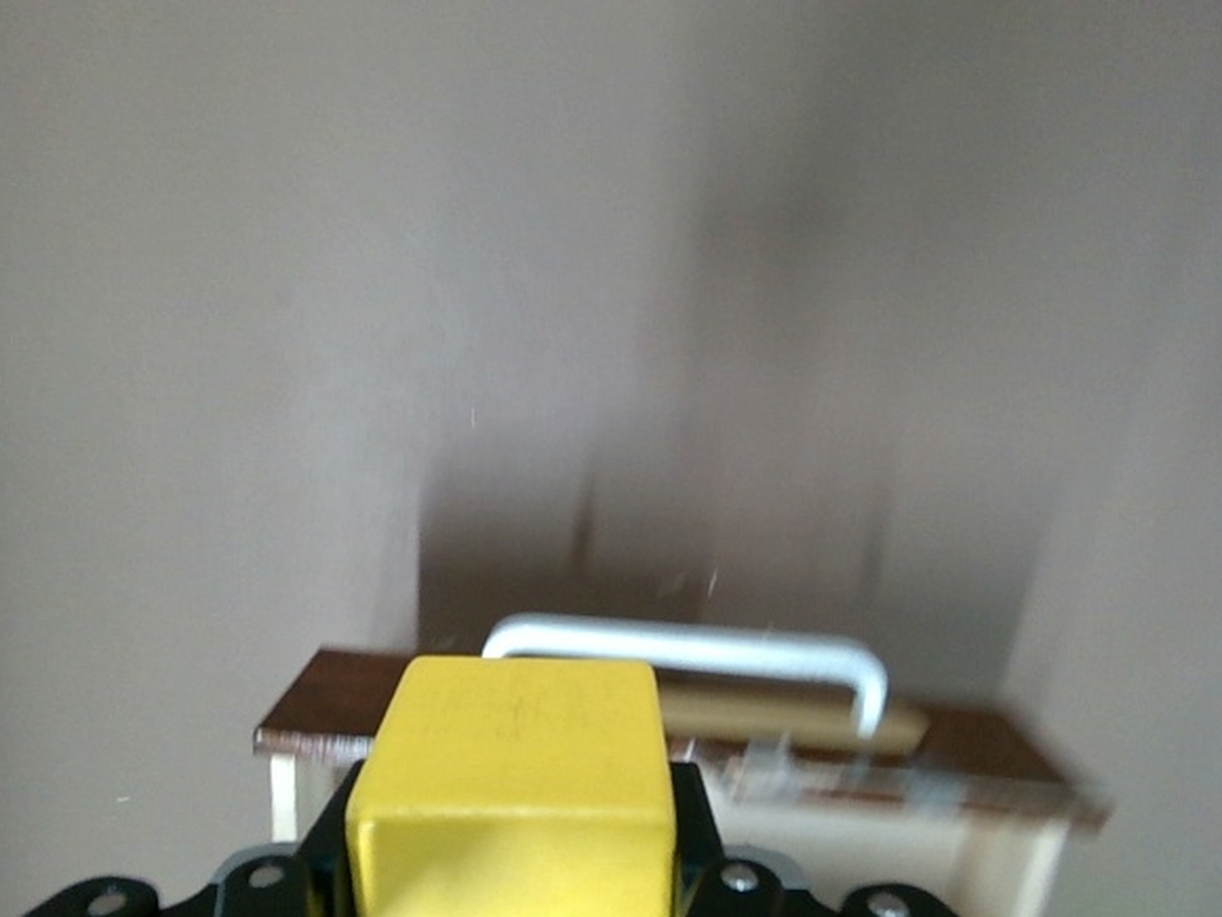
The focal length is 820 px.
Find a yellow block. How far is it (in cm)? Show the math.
Pixel: (517, 833)
Opposite edges: (346, 833), (675, 833)
Apparent size = 675 - 346 = 329 px
True size ~ 4.9 cm
Depth = focal length * true size / apparent size = 820 * 4.9 / 329 = 12.2 cm
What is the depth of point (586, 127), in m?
0.413
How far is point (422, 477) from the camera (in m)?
0.471
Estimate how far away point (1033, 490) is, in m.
0.463
